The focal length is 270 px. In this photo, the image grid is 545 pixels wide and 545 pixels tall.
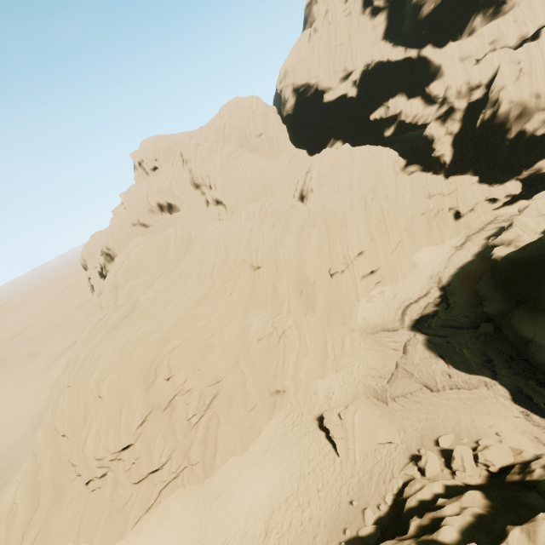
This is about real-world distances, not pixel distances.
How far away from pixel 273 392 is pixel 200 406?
245 inches

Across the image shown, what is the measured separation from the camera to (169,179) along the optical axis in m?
42.2

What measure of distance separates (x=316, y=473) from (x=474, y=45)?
46.2 metres

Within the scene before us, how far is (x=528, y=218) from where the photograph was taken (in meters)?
21.9

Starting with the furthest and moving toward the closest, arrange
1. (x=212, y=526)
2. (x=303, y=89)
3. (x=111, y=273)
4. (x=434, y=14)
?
1. (x=303, y=89)
2. (x=434, y=14)
3. (x=111, y=273)
4. (x=212, y=526)

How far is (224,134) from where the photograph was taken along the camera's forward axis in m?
44.8

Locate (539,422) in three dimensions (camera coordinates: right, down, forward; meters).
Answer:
(15.15, 8.53, 15.47)

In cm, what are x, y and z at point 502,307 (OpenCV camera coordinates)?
(1832, 281, 2167)

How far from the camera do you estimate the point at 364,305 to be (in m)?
29.4

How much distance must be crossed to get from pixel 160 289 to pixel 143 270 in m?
3.42

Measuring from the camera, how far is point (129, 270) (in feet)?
83.5

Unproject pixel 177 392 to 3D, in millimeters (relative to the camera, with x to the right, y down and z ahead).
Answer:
(-6751, 8507, 19375)

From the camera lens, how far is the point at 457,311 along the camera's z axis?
2444 cm

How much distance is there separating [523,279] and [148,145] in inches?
2275

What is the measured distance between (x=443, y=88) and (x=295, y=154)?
22435 mm

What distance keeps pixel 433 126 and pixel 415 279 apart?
2022 cm

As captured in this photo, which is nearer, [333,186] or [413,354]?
[413,354]

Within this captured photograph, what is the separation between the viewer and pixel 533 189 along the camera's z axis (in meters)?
35.5

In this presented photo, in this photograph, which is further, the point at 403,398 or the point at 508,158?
the point at 508,158

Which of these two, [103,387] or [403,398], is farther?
[403,398]

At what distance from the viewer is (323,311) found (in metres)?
27.9

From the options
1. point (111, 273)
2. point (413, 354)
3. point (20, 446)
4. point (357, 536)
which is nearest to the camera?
point (357, 536)

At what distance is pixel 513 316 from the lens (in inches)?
784
